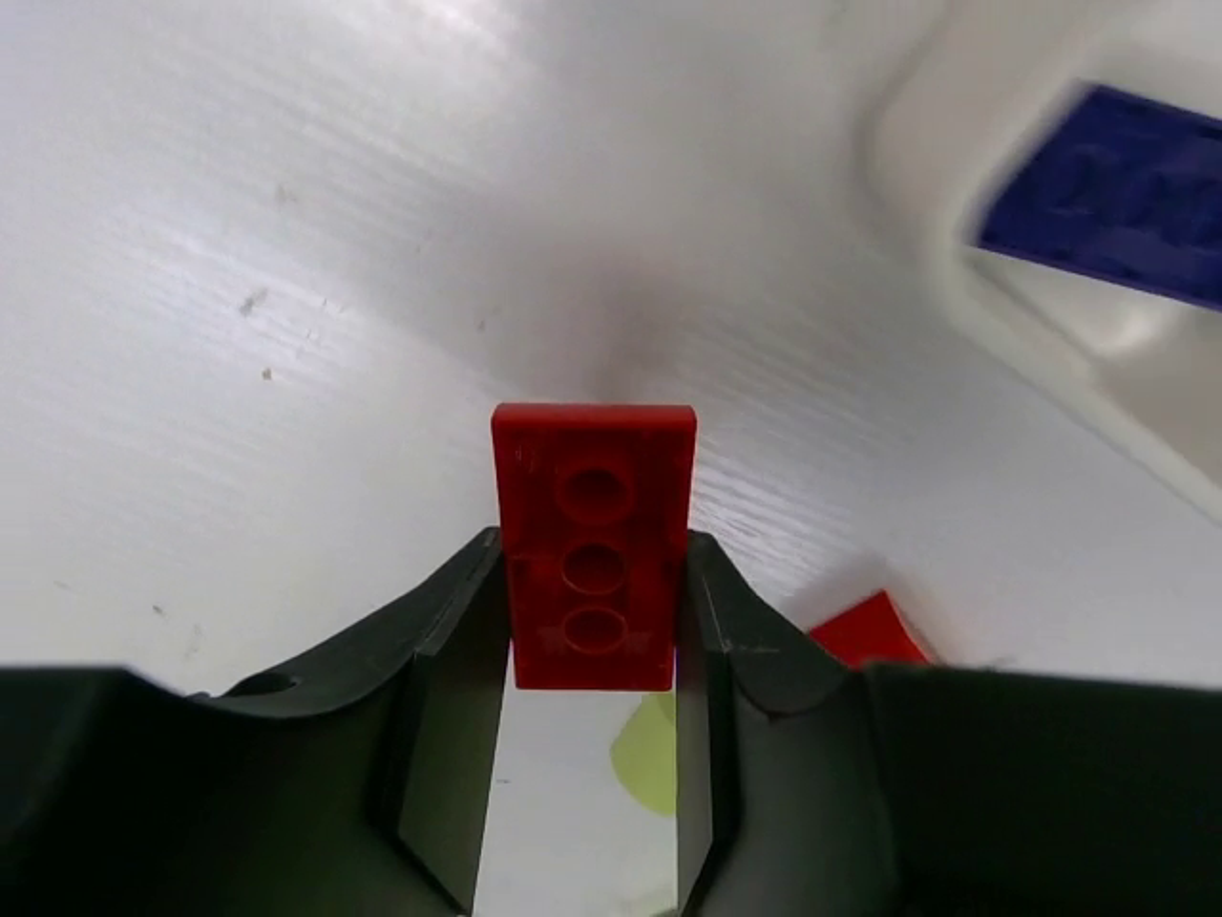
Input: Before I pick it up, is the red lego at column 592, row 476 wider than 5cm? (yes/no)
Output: no
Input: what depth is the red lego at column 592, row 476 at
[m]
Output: 0.127m from the camera.
